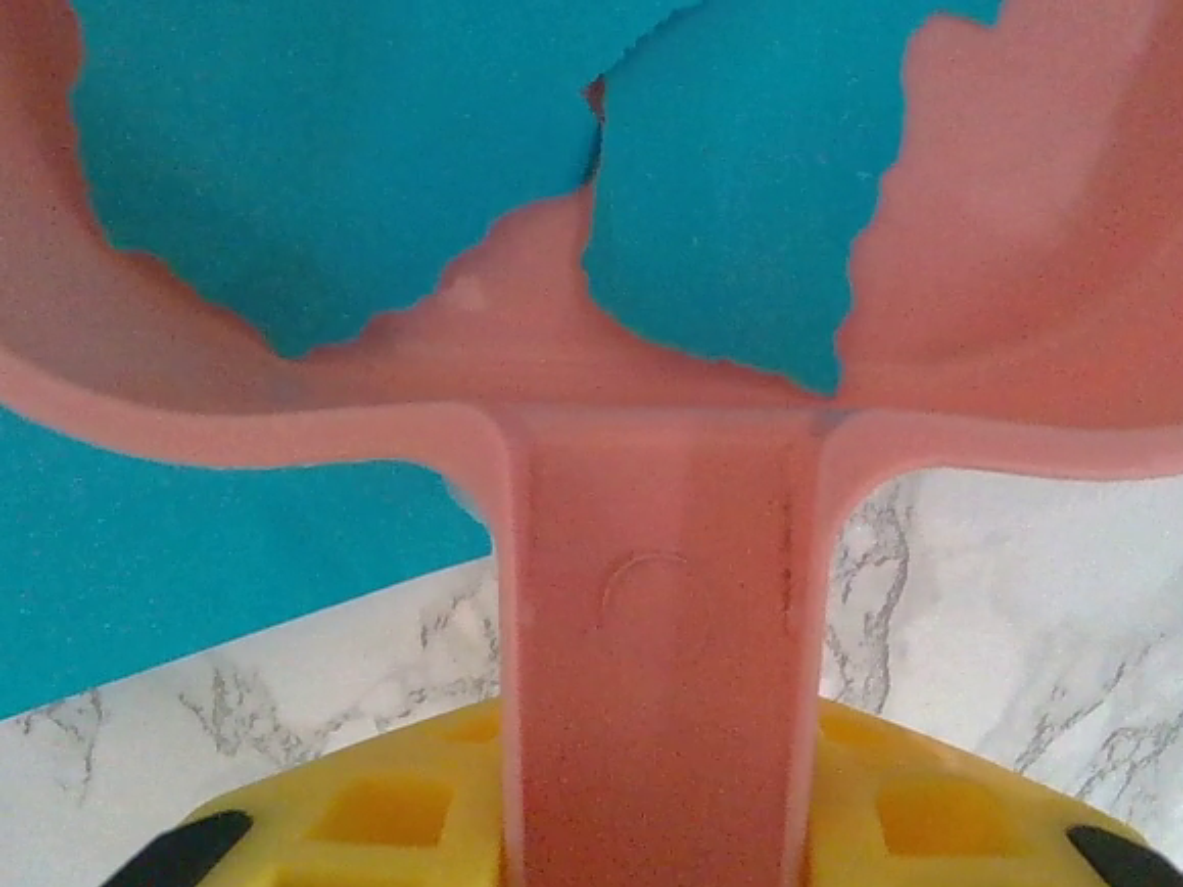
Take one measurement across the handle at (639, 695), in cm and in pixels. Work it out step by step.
Real size: about 2.3 cm
Edges: (505, 695), (816, 695)
Apparent size = 816 - 505 = 311 px
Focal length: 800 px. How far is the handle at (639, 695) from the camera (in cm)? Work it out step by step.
Depth = focal length * real size / apparent size = 800 * 2.3 / 311 = 5.9 cm
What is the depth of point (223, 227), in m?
0.091
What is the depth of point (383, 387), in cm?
9.2
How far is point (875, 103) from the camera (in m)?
0.094
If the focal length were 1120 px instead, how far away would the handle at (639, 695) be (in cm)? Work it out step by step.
Depth = focal length * real size / apparent size = 1120 * 2.3 / 311 = 8.3 cm
